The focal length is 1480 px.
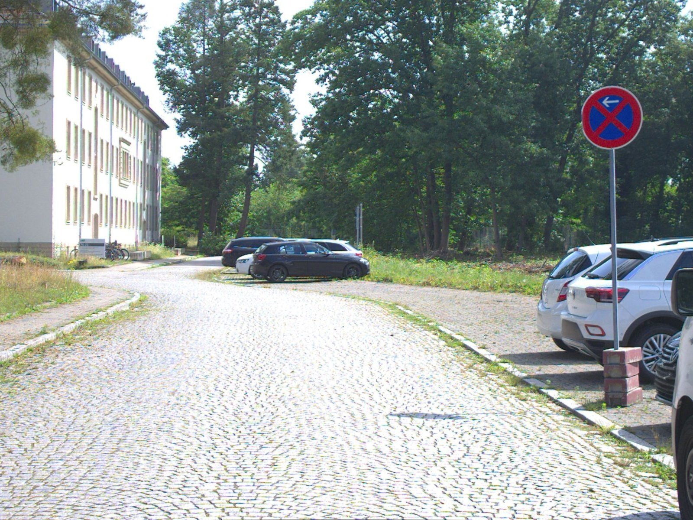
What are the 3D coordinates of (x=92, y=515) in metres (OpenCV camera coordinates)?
(-1.41, 1.41, 8.25)

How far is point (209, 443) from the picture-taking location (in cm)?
1088

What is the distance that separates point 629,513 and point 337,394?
6.11 meters

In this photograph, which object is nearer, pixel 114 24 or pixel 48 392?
pixel 48 392

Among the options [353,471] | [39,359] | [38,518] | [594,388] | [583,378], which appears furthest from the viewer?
[39,359]

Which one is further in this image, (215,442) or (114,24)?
(114,24)

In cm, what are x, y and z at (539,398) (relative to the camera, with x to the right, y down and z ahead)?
(199, 141, 1530)

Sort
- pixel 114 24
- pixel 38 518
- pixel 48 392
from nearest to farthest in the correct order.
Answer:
pixel 38 518
pixel 48 392
pixel 114 24

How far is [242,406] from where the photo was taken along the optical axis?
13.3 m

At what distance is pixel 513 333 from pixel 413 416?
11.6 meters

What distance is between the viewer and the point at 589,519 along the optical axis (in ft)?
27.8

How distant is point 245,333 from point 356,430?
11.0m

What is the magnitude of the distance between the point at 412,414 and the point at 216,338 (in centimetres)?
908

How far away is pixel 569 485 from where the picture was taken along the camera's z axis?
963 cm

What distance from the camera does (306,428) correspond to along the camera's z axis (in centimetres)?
1190

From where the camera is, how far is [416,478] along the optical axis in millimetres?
9751

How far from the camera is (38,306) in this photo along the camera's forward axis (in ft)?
89.8

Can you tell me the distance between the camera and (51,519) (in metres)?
8.01

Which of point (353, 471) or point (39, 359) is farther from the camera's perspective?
point (39, 359)

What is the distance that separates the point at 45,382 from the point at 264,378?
7.58 feet

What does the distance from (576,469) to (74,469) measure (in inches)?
136

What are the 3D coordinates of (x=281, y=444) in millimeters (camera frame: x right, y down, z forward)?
(-480, 1351, 10943)

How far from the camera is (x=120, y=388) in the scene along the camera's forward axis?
48.9ft
